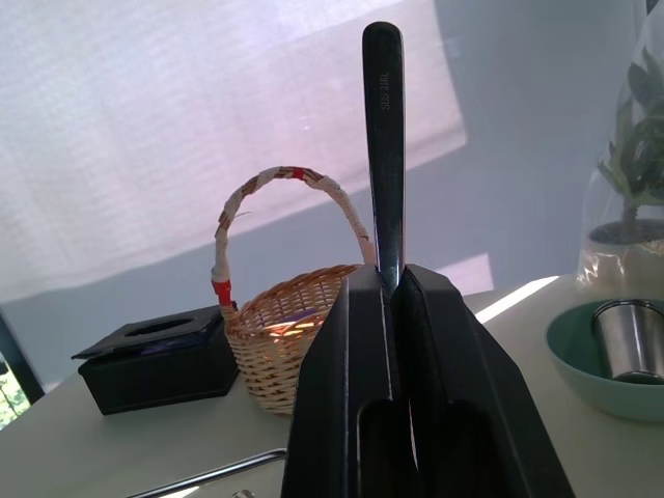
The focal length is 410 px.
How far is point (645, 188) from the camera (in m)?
0.42
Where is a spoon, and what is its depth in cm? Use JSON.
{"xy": [385, 146], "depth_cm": 8.8}
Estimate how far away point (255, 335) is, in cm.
41.7
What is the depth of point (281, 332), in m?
0.41
